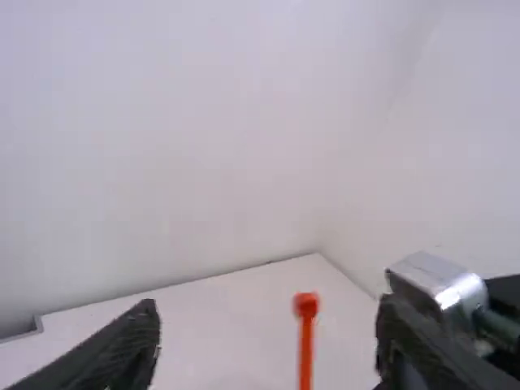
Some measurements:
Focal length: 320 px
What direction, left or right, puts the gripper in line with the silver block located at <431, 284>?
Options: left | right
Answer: right
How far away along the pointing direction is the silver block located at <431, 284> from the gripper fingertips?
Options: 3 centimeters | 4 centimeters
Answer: 4 centimeters
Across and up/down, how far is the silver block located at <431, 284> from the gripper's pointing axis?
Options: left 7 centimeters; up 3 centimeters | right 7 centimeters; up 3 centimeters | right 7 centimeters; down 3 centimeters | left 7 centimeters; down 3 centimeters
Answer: right 7 centimeters; down 3 centimeters
